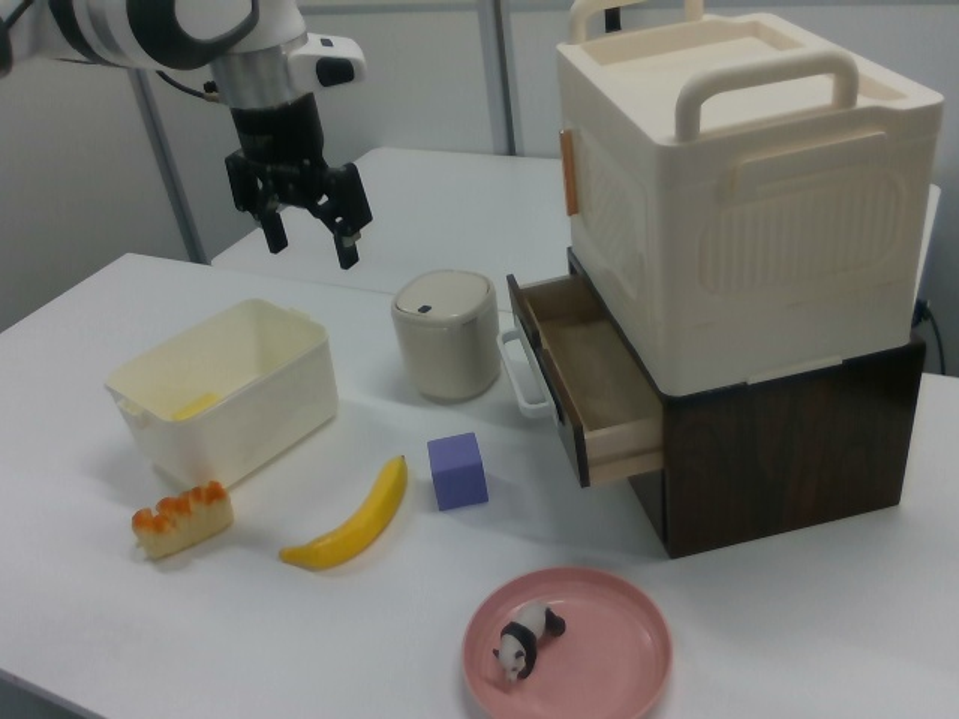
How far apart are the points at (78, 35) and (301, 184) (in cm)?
22.2
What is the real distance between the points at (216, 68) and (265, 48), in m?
0.05
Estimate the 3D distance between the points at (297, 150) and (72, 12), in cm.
20.5
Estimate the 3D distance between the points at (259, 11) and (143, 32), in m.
0.11
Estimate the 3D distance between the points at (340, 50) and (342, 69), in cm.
1.7
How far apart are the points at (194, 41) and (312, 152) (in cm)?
16.7
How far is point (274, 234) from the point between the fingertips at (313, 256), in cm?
4.8
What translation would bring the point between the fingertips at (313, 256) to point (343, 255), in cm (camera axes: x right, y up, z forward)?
3.6, -0.3, -3.9
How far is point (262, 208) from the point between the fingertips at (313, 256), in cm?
6.8
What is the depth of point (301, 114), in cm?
79.8
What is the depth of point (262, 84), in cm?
76.2
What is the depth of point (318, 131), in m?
0.82
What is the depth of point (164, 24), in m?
0.65
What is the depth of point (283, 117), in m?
0.79
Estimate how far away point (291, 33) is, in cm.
75.9
